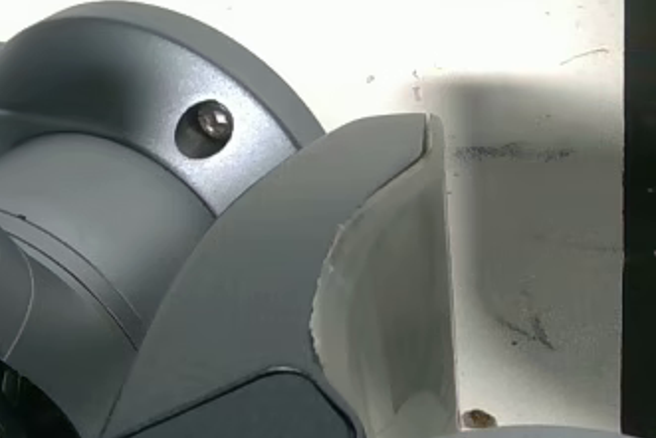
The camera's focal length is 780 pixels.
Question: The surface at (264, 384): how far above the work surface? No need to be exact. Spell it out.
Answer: ninety-nine millimetres

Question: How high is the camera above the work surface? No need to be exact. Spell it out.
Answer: one hundred forty-three millimetres

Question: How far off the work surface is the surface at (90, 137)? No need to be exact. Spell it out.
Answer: twenty-five millimetres

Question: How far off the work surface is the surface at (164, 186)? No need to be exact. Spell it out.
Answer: twenty-seven millimetres

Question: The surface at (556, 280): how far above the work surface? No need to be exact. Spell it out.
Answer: zero millimetres

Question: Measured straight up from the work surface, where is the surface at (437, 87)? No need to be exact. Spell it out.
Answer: zero millimetres

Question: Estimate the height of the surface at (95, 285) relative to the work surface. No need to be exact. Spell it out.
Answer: fifty-six millimetres

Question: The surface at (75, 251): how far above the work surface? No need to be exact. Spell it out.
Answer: fifty-three millimetres

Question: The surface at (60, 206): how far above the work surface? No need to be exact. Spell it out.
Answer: forty-six millimetres

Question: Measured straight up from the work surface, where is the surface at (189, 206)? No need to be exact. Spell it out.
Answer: twenty-six millimetres

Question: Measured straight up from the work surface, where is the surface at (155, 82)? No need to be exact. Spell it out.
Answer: fifteen millimetres

